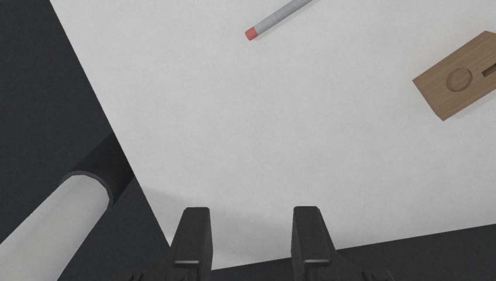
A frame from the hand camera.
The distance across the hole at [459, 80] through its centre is 3 cm.
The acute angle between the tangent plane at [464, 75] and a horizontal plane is 0°.
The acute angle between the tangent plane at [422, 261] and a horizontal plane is 90°.
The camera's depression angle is 64°.
